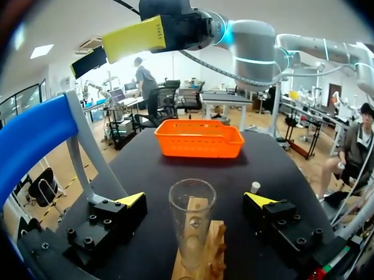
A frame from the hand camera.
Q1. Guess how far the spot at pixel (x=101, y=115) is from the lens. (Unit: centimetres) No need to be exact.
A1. 404 centimetres.

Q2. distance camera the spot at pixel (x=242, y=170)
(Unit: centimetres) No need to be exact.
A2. 38 centimetres.

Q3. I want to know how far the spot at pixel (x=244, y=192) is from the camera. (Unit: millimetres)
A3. 298 millimetres.

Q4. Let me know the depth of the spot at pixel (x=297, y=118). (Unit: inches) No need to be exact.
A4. 126 inches.

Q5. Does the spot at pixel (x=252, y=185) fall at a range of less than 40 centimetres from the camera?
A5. Yes.

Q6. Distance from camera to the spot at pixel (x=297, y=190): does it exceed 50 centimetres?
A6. No.

